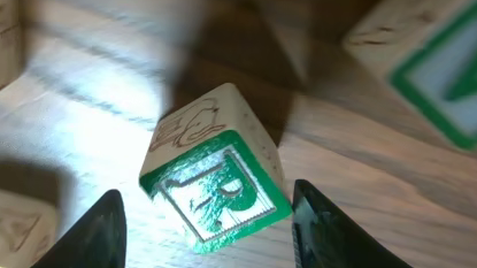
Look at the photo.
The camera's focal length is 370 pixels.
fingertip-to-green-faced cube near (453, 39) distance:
7.1 centimeters.
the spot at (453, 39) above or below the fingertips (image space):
Above.
